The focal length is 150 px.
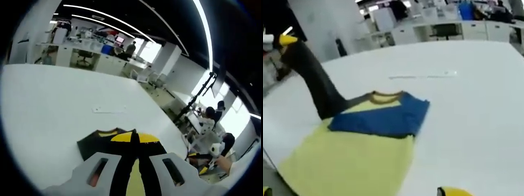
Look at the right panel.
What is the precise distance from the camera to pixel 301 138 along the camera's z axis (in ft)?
1.509

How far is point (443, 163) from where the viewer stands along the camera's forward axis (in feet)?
0.912

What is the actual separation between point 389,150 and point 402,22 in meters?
3.177

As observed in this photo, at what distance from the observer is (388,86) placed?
626mm

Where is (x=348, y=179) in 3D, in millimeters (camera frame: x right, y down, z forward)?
(-93, 177, 288)

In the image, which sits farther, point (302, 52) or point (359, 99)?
point (359, 99)

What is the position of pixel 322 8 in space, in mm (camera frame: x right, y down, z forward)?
(-1261, -1917, 2502)

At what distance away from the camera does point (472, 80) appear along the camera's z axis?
0.520 metres

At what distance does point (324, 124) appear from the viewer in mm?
485

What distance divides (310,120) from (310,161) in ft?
0.814

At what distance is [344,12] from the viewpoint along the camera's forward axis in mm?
2774

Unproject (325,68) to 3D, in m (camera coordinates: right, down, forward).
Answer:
(-0.603, -0.289, 1.294)

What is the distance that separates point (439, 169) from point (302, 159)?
0.376m

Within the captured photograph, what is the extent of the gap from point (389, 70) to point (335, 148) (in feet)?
1.642

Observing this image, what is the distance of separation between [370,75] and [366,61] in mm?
316

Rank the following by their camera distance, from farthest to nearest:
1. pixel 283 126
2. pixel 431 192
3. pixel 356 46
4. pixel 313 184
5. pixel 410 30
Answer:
pixel 356 46 > pixel 410 30 > pixel 283 126 > pixel 313 184 > pixel 431 192

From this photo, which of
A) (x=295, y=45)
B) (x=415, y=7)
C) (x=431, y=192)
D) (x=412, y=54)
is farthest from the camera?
(x=415, y=7)

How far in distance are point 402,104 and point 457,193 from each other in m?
0.410

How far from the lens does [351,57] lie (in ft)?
4.335

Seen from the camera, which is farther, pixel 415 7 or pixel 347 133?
pixel 415 7

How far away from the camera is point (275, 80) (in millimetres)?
4421

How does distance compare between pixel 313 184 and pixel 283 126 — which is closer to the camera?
pixel 313 184

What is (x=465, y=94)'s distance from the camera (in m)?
0.457
